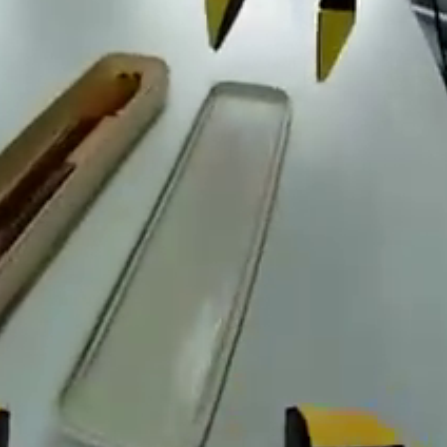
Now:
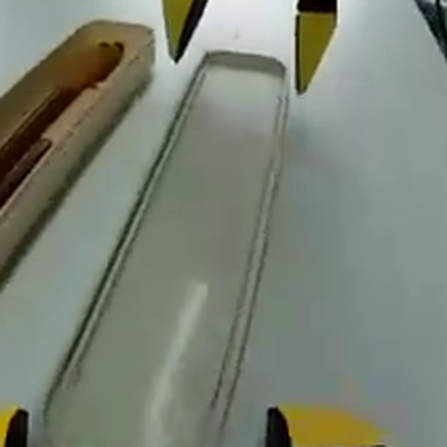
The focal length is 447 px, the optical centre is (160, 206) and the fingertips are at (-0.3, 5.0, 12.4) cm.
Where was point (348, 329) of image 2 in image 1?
[334, 328]
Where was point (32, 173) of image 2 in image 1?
[58, 192]
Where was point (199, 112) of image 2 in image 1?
[207, 136]
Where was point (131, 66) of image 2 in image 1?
[147, 95]
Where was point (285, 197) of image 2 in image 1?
[284, 209]
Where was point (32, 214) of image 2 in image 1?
[59, 225]
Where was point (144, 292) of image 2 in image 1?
[153, 293]
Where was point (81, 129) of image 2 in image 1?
[101, 153]
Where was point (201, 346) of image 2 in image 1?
[200, 340]
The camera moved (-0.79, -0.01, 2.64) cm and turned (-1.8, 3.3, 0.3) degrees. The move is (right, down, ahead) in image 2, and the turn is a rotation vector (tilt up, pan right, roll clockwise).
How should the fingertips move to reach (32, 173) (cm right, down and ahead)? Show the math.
Same point in image 1: (58, 192)
Lens distortion: small
Without the rotation = (58, 192) rotated by (1.8, -3.3, -0.3) degrees = (30, 178)
Parallax in y = 178 − 173 = 5 px, too small to triangulate
Depth ≈ 17.6 cm
Right of the camera ≈ -5.2 cm
Down from the camera ≈ -1.3 cm
From the fingertips = (right, down, depth) − fingertips = (-5.2, -1.3, 17.6) − (-0.3, 5.0, 12.4) = (-4.9, -6.3, 5.2) cm
Between the fingers? no
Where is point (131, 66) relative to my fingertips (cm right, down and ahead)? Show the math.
Same point in image 1: (147, 95)
Lens distortion: too large to triangulate
Depth ≈ 23.7 cm
Right of the camera ≈ -1.6 cm
Down from the camera ≈ -7.7 cm
From the fingertips = (right, down, depth) − fingertips = (-1.6, -7.7, 23.7) − (-0.3, 5.0, 12.4) = (-1.3, -12.7, 11.3) cm
Between the fingers? no
